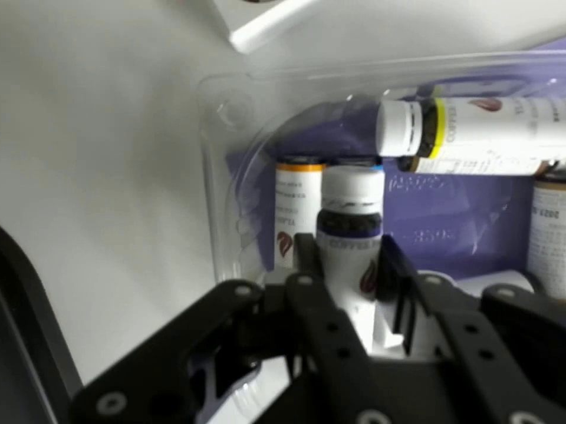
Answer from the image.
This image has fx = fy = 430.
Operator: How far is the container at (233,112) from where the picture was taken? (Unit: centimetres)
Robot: Maybe 21 cm.
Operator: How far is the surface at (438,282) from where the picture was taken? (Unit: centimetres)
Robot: Maybe 13 cm.
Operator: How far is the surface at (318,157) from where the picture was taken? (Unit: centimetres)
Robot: Maybe 19 cm.
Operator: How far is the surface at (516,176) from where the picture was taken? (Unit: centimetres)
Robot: Maybe 21 cm.
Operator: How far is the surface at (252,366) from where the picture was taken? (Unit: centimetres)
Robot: Maybe 12 cm.
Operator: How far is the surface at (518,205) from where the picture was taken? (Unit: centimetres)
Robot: Maybe 21 cm.
